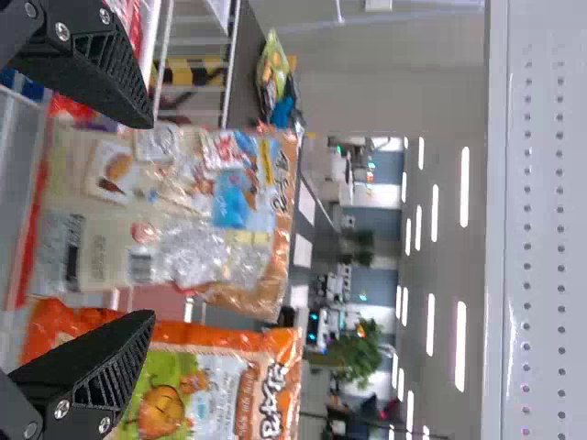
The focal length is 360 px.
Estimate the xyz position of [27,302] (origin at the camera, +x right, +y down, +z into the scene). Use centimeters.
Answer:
(-19.2, 6.0, 25.5)

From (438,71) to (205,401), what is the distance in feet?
5.35

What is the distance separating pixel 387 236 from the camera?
339.37 inches

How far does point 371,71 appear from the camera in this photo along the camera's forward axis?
1576mm

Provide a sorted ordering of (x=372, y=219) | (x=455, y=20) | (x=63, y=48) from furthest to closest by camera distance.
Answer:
(x=372, y=219) > (x=455, y=20) > (x=63, y=48)

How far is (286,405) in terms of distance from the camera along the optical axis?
311 mm

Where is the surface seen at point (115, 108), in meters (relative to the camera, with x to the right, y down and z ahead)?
(-0.071, -0.043, 0.140)

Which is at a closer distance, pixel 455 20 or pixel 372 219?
pixel 455 20

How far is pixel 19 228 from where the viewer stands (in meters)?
0.26

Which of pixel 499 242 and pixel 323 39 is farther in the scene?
pixel 323 39

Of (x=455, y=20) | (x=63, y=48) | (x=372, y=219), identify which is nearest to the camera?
(x=63, y=48)

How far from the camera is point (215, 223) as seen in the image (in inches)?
10.76

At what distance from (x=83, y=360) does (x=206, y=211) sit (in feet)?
0.55

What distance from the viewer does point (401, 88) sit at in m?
1.69

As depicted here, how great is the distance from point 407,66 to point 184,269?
1.55 meters

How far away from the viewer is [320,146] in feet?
21.01

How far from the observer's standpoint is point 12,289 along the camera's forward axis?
25.7 centimetres

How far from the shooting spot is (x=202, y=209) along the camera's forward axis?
269mm

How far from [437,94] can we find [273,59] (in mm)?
851

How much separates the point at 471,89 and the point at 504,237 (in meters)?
1.60

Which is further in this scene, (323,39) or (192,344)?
(323,39)

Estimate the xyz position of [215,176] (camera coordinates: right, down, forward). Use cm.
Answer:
(-6.3, -3.2, 27.6)

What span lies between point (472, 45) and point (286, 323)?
4327mm
